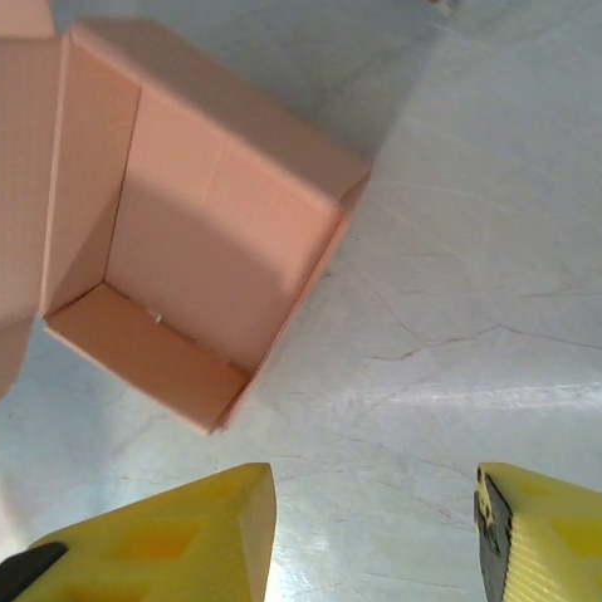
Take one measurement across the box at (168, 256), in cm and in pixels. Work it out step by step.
Real size ~ 16.8 cm
Opposite edges: (168, 30), (168, 406)
Size in pixels = 406 - 30 = 376 px
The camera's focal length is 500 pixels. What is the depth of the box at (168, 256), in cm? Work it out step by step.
Distance = focal length * real size / size in pixels = 500 * 16.8 / 376 = 22.3 cm
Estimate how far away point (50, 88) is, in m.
0.16
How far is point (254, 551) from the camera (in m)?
0.08
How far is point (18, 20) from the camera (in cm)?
14.2
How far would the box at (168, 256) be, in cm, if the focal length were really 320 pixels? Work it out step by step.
Distance = focal length * real size / size in pixels = 320 * 16.8 / 376 = 14.3 cm
